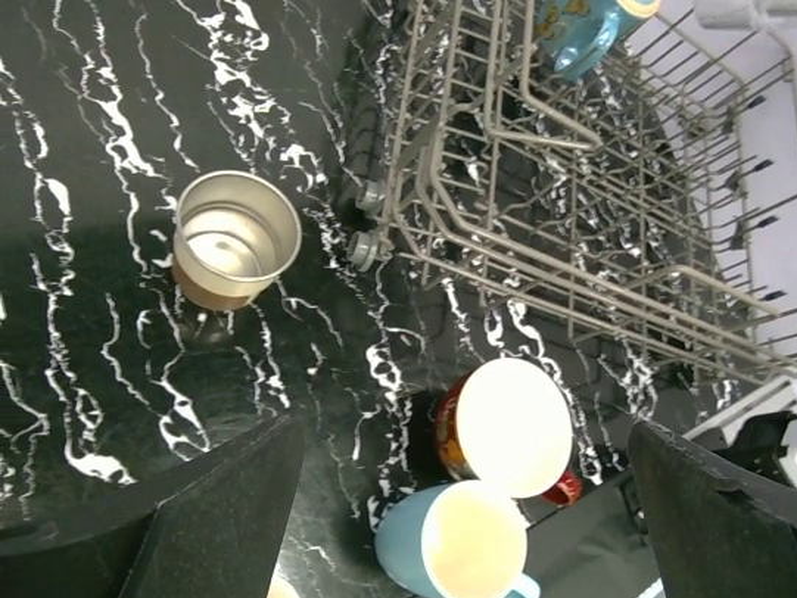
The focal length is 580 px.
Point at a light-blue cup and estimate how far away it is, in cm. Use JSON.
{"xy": [453, 541], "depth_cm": 42.0}
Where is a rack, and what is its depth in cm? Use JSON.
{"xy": [594, 199], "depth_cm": 70.0}
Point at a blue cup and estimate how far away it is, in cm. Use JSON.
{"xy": [578, 30], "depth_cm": 61.3}
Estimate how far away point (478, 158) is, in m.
0.62
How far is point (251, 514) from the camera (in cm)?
11.6
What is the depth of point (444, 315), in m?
0.54
